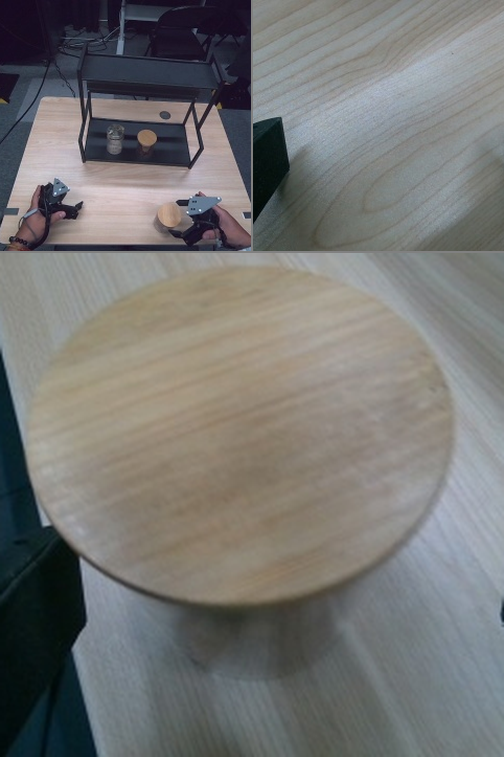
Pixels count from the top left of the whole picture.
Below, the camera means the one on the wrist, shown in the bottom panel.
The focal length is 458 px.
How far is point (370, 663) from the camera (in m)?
0.134
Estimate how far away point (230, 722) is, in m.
0.128
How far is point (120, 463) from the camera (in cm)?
6.8
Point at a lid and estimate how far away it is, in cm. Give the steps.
Location: (242, 432)
Edges: (26, 435), (452, 435)
Apparent span = 452 - 26 = 426 px
Real span ≈ 6.6 cm
Distance from the camera = focal length × real span / apparent span = 458 × 6.6 / 426 = 7.1 cm
